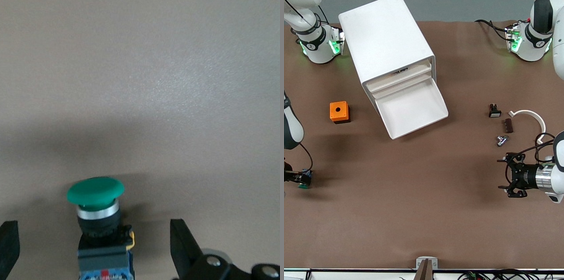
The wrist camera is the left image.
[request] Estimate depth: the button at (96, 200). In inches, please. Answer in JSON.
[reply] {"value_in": 6.5}
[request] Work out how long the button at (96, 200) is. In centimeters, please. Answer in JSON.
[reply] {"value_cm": 3.8}
